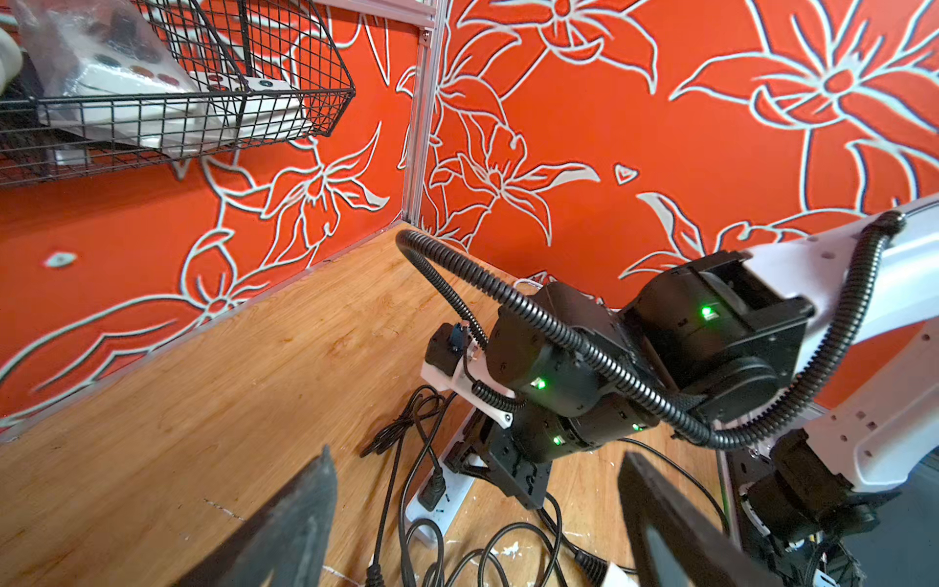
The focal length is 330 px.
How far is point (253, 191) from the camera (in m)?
0.47
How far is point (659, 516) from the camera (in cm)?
7.5
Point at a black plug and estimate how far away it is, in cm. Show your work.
Position in the image: (432, 492)
Endpoints: (423, 506), (443, 475)
Size in the image = sqrt((443 - 423)^2 + (506 - 475)^2) = 37 px
Actual size: about 3.6 cm
Distance = focal length * actual size / size in the image = 330 * 3.6 / 37 = 32.1 cm
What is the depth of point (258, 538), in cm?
6.5
